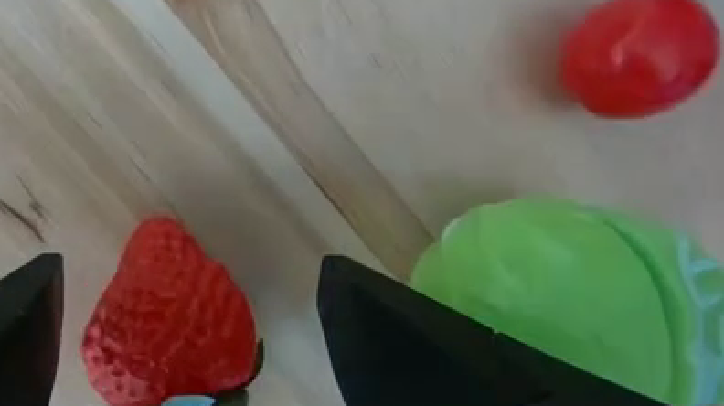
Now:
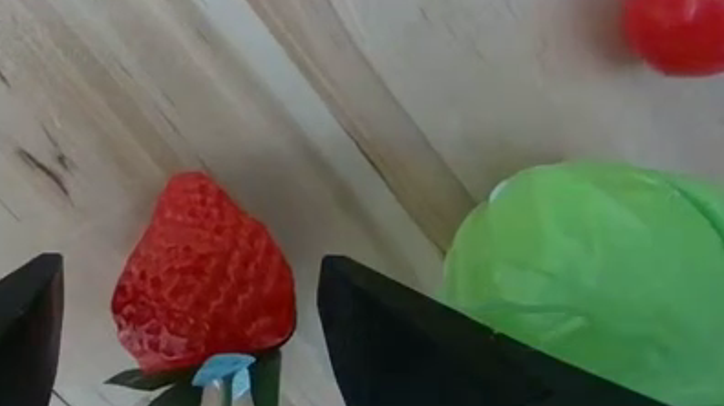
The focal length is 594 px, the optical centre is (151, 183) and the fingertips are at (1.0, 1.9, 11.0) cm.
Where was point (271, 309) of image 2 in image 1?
[230, 352]
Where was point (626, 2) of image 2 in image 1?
[561, 51]
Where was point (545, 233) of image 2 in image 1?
[492, 269]
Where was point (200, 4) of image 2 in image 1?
[164, 57]
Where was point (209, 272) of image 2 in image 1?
[170, 316]
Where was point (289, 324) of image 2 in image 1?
[249, 365]
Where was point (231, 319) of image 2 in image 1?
[190, 362]
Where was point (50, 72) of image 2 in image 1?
[23, 124]
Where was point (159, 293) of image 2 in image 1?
[124, 336]
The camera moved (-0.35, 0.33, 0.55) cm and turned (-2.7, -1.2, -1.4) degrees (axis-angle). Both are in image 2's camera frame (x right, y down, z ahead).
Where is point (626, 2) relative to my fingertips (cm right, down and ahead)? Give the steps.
In image 1: (561, 51)
Lens distortion: small
With the camera's turn undone = (561, 51) rotated by (2.7, 1.2, 1.4) degrees = (588, 30)
Shift in x = 588 - 626 = -38 px
Pixels from centre = 588 - 151 = 437 px
Depth = (focal length * move right - pixels from centre * move ahead) / shift = (594 * (-0.35) - 437 * 0.55) / (-38) = (-207.9 - 240.35) / (-38) = -448.25 / (-38) = 11.8 cm
Right of the camera: about 9.6 cm
Down from the camera: about -3.6 cm
Offset = (right, down, depth) - fingertips = (9.6, -3.6, 11.8) - (1.0, 1.9, 11.0) = (8.6, -5.5, 0.8) cm
Would closing now pinch that exact spot? no
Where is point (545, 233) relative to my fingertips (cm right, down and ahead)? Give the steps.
In image 1: (492, 269)
Lens distortion: small
With the camera's turn undone = (492, 269) rotated by (2.7, 1.2, 1.4) degrees = (505, 250)
Shift in x = 505 - 545 = -40 px
Pixels from centre = 505 - 151 = 354 px
Depth = (focal length * move right - pixels from centre * move ahead) / shift = (594 * (-0.35) - 354 * 0.55) / (-40) = (-207.9 - 194.7) / (-40) = -402.6 / (-40) = 10.1 cm
Right of the camera = (x - centre x) * depth / focal length = (545 - 151) * 10.1 / 594 = 6.7 cm
Down from the camera = (y - centre y) * depth / focal length = (233 - 183) * 10.1 / 594 = 0.9 cm
Offset = (right, down, depth) - fingertips = (6.7, 0.9, 10.1) - (1.0, 1.9, 11.0) = (5.7, -1.0, -0.9) cm
Would closing now pinch that exact spot? no
